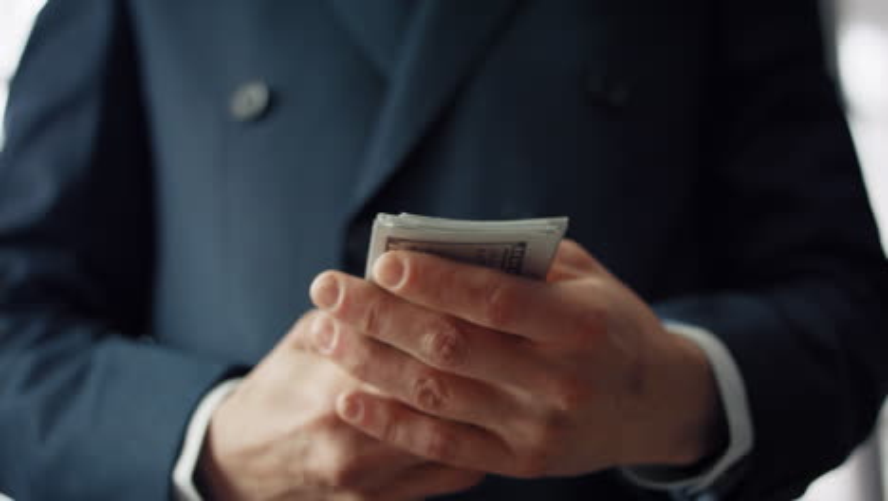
**Question:** Please work out how wide the white shirt cuff at (731, 414) is.
**Answer:** Close to 2.7 inches.

**Question:** The stack of dollar bill is how far from the camera?
**Answer:** 12.2 inches.

